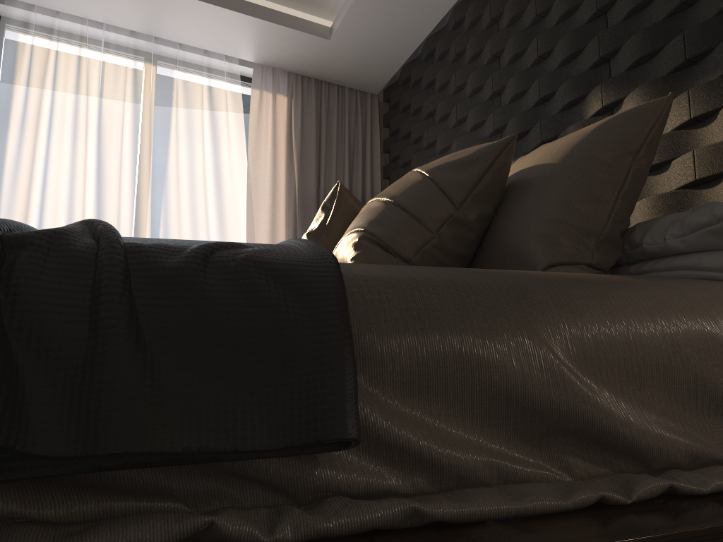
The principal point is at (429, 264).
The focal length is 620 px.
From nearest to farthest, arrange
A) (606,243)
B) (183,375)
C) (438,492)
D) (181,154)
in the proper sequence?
(183,375)
(438,492)
(606,243)
(181,154)

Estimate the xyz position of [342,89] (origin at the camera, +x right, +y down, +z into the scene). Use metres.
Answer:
(-0.65, -1.31, 4.64)

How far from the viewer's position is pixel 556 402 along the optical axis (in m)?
0.81

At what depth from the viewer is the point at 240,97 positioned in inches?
165

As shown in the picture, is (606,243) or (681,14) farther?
(681,14)

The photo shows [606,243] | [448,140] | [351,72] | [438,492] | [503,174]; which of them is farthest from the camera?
[351,72]

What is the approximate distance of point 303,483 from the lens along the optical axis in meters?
0.65

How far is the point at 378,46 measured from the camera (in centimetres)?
404

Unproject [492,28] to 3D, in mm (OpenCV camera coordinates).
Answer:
(328, -1232, 3237)

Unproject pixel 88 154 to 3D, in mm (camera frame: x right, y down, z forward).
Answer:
(-2017, -655, 3674)

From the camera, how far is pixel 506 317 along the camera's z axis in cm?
84

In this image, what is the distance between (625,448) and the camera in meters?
0.84

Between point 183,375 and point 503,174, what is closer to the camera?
point 183,375

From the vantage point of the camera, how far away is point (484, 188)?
61.5 inches

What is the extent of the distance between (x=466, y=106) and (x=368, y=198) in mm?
1370

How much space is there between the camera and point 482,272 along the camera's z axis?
0.96 m

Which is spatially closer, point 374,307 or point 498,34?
point 374,307

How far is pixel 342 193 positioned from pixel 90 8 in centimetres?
273

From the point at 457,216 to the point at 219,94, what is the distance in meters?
3.10

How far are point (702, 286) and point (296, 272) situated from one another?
74 centimetres

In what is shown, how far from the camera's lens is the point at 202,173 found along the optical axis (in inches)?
156

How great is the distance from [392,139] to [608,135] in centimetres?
313

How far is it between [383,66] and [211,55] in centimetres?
114
